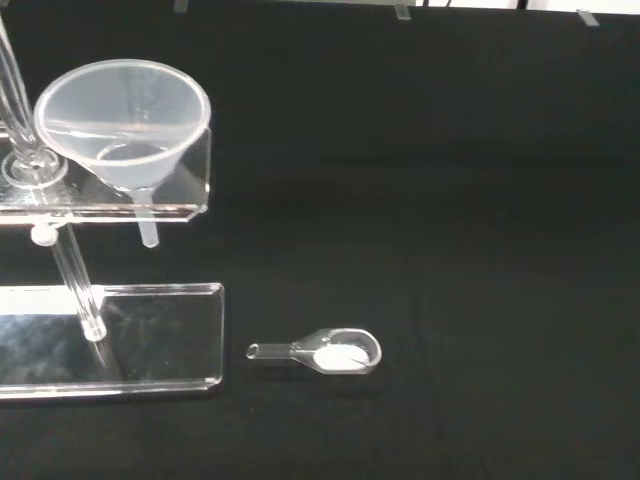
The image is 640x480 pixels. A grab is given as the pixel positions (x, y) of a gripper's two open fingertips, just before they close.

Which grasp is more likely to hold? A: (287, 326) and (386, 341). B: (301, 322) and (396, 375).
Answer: B

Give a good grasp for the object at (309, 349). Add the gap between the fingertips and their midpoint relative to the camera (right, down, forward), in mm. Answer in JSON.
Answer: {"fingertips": [[280, 350], [387, 347]], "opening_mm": 88, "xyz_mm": [10, 89, 499]}

